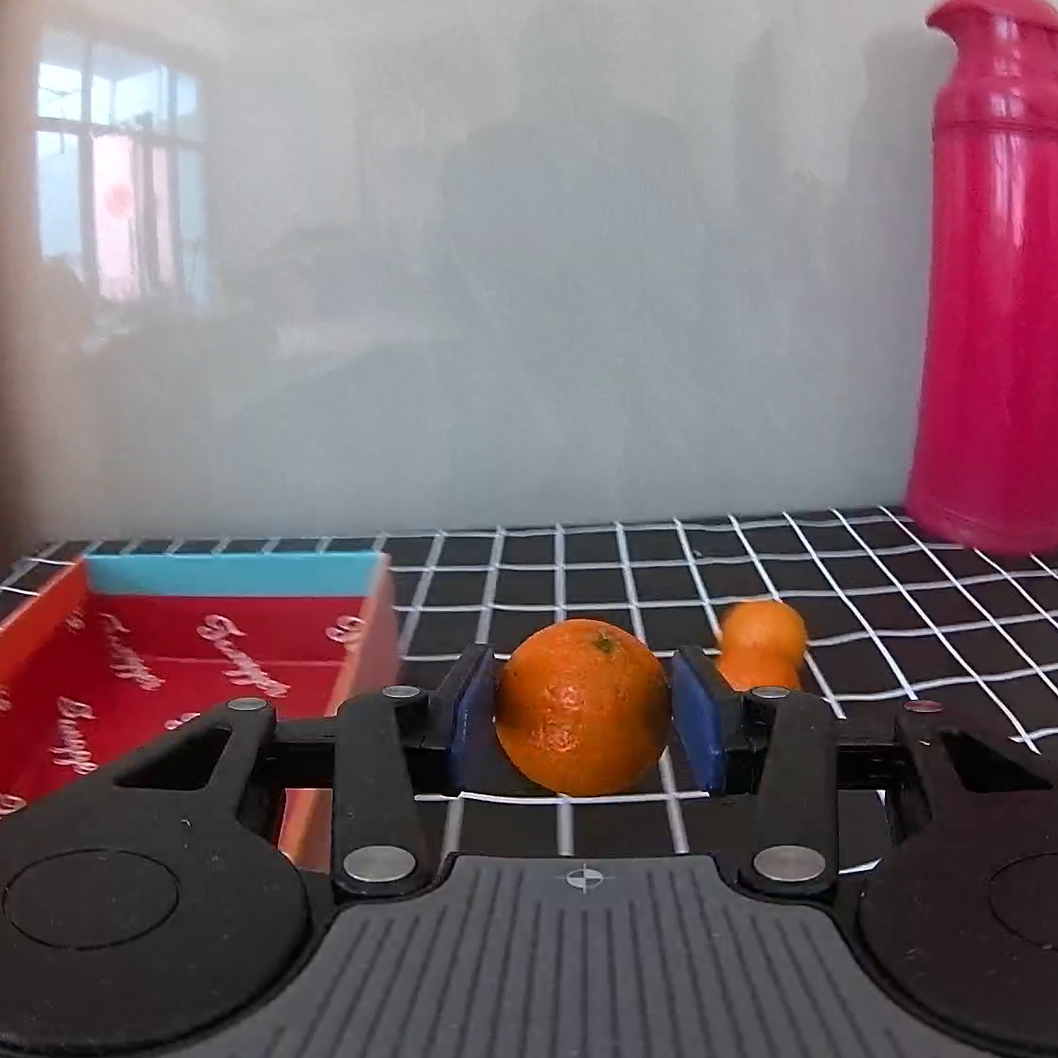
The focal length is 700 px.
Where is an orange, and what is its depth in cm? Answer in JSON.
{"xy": [583, 694], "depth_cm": 12.9}
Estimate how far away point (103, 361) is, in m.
0.449
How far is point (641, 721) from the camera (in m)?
0.130
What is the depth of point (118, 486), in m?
0.483
